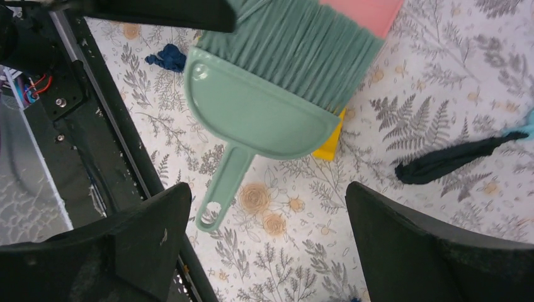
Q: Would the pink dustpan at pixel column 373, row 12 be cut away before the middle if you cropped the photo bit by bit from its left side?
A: no
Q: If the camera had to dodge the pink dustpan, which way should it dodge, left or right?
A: left
